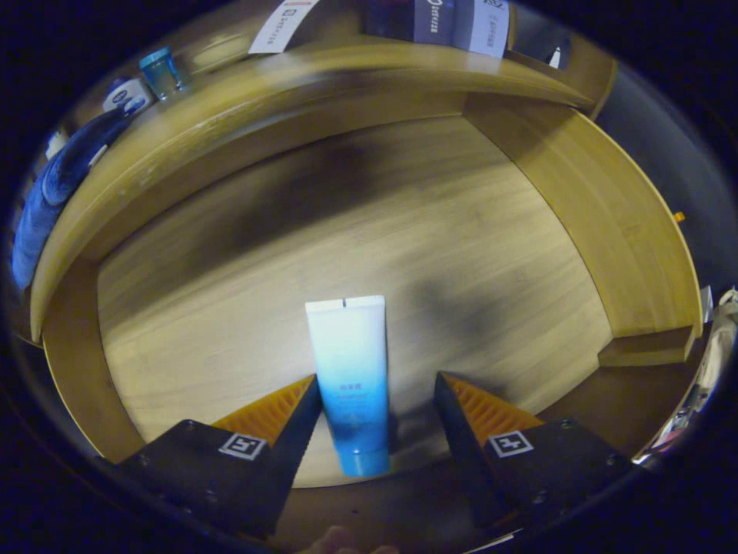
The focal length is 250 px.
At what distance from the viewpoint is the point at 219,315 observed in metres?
0.165

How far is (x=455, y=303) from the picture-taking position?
160 mm

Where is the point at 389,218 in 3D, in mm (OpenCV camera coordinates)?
(14, -49, 179)

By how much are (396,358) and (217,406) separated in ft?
0.496

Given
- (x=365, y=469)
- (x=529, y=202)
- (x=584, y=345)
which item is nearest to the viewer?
(x=365, y=469)

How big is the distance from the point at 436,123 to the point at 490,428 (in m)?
0.286

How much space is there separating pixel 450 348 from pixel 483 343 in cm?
2.4

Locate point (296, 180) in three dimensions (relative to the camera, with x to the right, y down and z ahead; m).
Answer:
(-0.061, -0.093, 0.191)

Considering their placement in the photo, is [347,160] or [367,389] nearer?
[367,389]

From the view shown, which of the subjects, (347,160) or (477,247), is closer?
(477,247)

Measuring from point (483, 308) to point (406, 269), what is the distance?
2.41 inches

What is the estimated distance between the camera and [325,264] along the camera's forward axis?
0.564 ft

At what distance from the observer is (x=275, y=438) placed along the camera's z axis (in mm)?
74

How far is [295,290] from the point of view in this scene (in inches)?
6.62

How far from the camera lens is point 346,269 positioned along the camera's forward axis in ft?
0.559

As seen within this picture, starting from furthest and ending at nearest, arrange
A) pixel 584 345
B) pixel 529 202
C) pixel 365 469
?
pixel 529 202 > pixel 584 345 > pixel 365 469

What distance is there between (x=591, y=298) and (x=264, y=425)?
255 millimetres

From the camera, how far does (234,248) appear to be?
178 mm

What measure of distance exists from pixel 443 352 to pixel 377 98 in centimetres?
24.4

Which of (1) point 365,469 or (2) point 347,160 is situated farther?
(2) point 347,160

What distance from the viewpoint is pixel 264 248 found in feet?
0.579

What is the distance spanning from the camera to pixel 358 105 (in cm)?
17.3

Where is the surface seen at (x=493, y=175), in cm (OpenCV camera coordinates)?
(10.9, -10.5, 18.7)
